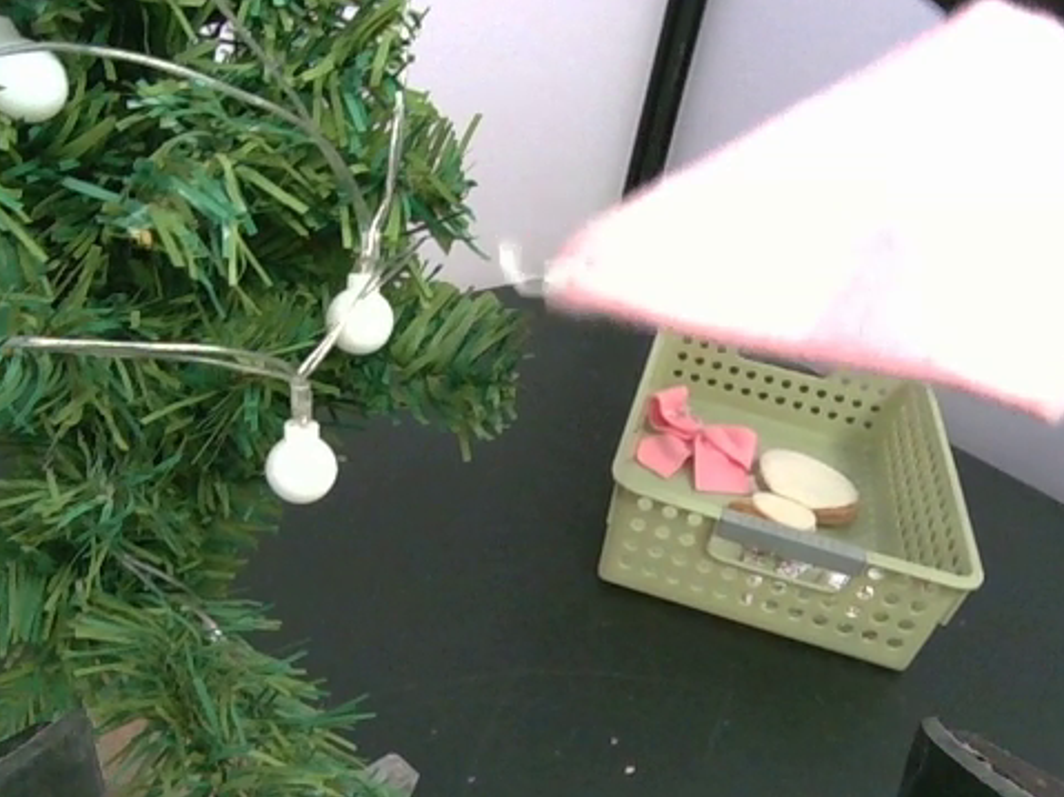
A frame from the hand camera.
**Question:** If paint floods the photo upward from the bottom, does the ornament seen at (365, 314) stay clear of it longer than the bulb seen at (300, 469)?
**Answer:** yes

**Question:** If columns are counted from the image's left edge, is the pink felt bow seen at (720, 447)'s column number minus the bulb's positive or negative?
**Answer:** positive

**Question:** From the camera's view, does putting your hand on the right side of the pink felt bow and pushing move the pink felt bow toward the ornament?
**Answer:** yes

**Question:** Sorting objects by depth in ascending order, with depth measured from the camera, which comes last, the pink felt bow or the ornament?
**Answer:** the pink felt bow

**Question:** Does the right side of the frame lie nearer to the ornament than the left side does?
**Answer:** no

